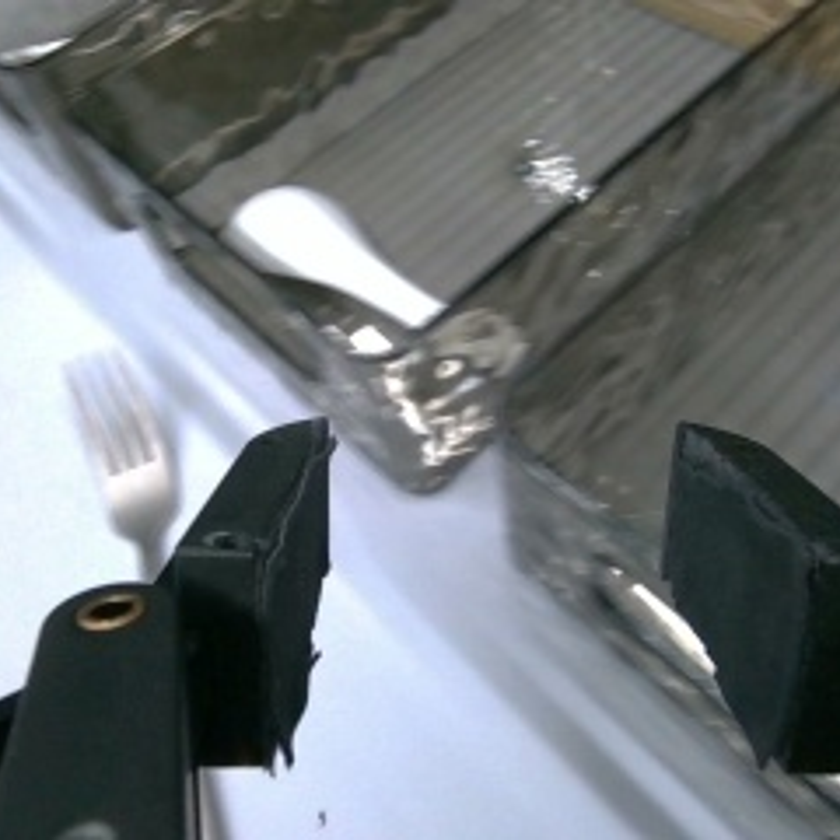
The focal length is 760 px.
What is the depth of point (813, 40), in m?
0.217
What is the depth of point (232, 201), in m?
0.311
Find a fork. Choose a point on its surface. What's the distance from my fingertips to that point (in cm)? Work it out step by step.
Where the fingertips would meet: at (482, 464), depth ≈ 11.2 cm
Fork: at (120, 435), depth ≈ 26.0 cm
Forward = object depth − fingertip depth = 26.0 − 11.2 = 14.8 cm
Right of the fingertips ≈ -11.2 cm
Down from the fingertips ≈ -0.1 cm
Total distance = √(forward² + right² + down²) = √(14.8² + (-11.2)² + (-0.1)²) = 18.6 cm
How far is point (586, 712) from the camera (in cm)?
19.7
